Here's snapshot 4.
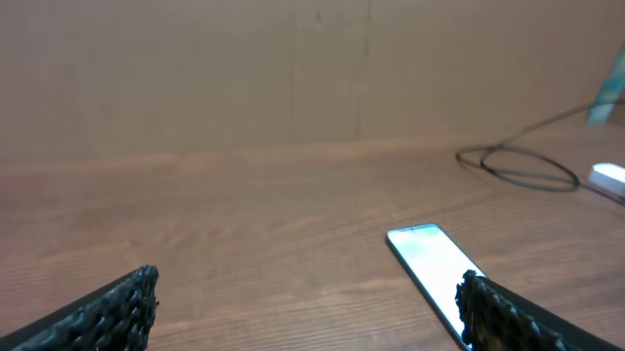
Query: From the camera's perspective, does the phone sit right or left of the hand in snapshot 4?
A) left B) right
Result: B) right
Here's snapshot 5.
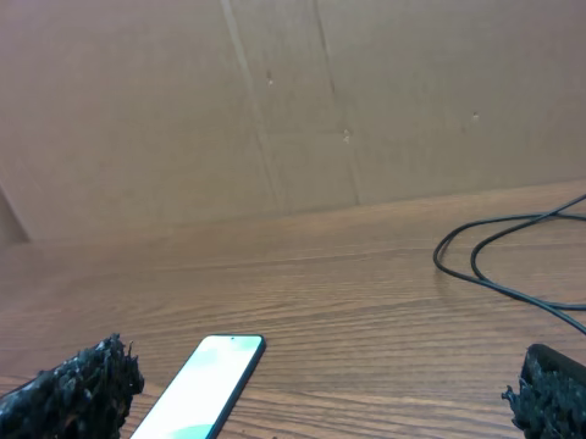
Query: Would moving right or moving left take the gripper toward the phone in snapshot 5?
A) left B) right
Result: A) left
